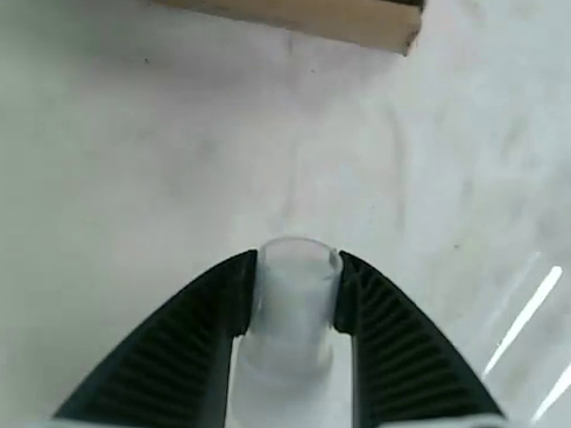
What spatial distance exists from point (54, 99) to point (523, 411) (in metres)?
0.222

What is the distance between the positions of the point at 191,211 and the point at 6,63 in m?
0.095

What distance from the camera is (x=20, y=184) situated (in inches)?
8.72

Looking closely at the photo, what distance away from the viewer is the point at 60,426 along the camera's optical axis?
0.079 metres

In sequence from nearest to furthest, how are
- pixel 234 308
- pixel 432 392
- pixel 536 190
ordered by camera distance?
pixel 432 392 < pixel 234 308 < pixel 536 190

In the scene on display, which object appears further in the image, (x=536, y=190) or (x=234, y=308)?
(x=536, y=190)

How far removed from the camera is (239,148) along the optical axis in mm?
210

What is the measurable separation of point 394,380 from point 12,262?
187 mm

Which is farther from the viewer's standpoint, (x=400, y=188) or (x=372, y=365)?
(x=400, y=188)

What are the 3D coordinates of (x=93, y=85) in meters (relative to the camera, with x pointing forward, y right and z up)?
(0.213, -0.076, 0.051)

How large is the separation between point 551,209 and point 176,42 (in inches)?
6.17

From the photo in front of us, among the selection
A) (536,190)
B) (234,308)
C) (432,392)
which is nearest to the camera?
(432,392)

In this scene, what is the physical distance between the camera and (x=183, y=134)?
0.211 m

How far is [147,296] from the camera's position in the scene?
0.218m

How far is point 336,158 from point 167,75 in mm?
74

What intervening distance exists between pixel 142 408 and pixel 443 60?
159 millimetres

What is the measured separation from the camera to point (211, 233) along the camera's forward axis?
0.699ft

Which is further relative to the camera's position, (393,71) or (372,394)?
(393,71)

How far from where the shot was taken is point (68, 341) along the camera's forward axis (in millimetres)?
224

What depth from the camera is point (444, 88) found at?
192 millimetres

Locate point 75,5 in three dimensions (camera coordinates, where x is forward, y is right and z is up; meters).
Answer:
(0.214, -0.083, 0.082)

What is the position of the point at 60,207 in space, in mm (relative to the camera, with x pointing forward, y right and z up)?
(220, -91, 3)

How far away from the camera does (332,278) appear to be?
127 millimetres
